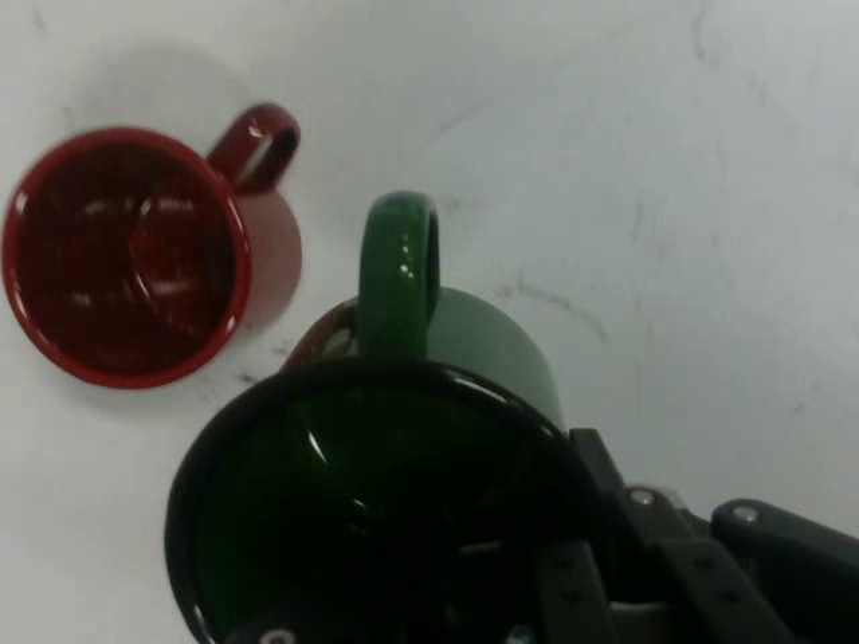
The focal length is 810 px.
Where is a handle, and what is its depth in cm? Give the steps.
Position in the image: (251, 154)
Endpoints: (232, 183), (286, 112)
Span in pixels = sqrt((286 - 232)**2 + (183 - 112)**2) = 89 px
True span ~ 3.6 cm
Depth = focal length * true span / span in pixels = 810 * 3.6 / 89 = 32.8 cm
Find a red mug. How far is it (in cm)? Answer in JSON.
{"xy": [132, 234], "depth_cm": 37.8}
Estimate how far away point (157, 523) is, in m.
0.404
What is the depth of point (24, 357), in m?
0.400
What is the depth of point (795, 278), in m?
0.349
